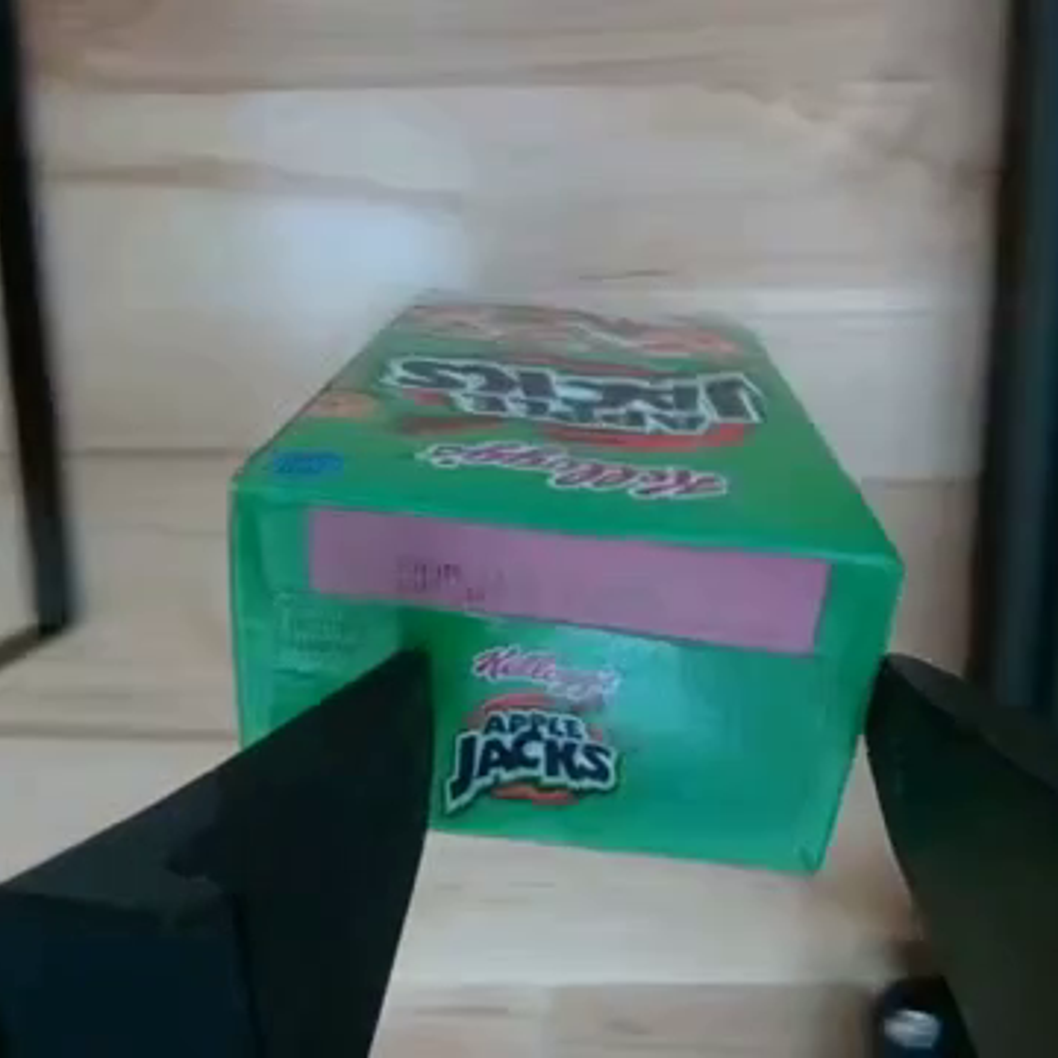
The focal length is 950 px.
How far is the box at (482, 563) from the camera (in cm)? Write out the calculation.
Real span ≈ 6.7 cm
Opposite edges: (234, 534), (891, 611)
Span in the image = √((891 − 234)² + (611 − 534)²) = 661 px
Depth = focal length × real span / span in the image = 950 × 6.7 / 661 = 9.6 cm
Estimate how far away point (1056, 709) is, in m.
0.23
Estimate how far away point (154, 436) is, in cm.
21.9
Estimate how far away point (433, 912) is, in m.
0.25
